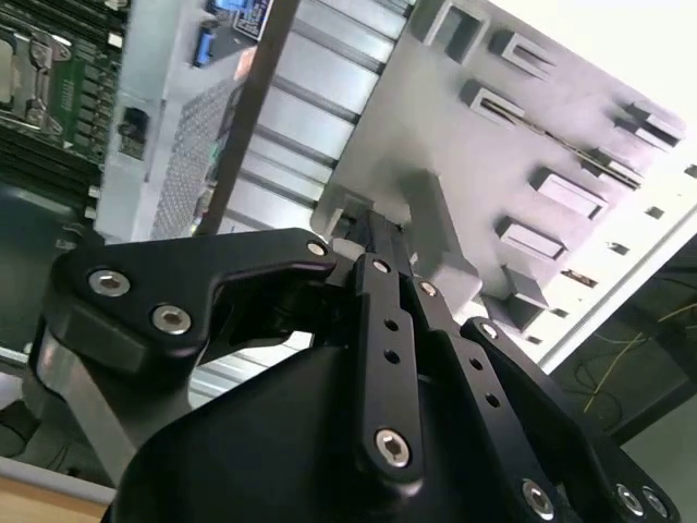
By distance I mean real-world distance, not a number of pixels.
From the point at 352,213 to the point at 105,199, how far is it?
197mm

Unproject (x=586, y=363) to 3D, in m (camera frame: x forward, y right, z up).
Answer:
(1.567, 0.877, -0.385)

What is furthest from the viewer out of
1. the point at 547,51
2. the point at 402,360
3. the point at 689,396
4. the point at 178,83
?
the point at 689,396

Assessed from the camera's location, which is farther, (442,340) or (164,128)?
(164,128)

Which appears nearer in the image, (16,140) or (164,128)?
(164,128)

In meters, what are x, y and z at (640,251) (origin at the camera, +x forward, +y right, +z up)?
(0.374, 0.257, 0.006)

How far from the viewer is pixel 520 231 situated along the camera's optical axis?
0.349 m

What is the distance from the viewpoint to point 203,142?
0.800 ft

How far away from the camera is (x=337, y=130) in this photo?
1.079 feet

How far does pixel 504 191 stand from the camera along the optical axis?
0.341m

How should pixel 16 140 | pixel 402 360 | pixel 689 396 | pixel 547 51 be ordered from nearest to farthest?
pixel 402 360
pixel 547 51
pixel 16 140
pixel 689 396

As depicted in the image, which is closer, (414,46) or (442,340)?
(442,340)

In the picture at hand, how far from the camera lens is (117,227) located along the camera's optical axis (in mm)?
185

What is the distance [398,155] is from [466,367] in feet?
0.852

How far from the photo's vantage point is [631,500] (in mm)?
80

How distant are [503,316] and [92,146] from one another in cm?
36.0

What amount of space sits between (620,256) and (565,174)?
0.349ft

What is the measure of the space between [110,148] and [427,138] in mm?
223

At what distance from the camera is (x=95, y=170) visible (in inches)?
13.03

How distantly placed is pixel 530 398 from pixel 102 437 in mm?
92

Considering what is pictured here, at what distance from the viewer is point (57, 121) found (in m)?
0.313

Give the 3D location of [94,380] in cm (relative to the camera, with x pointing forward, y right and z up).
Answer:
(6.9, -4.1, -2.0)

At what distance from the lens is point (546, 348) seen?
437mm
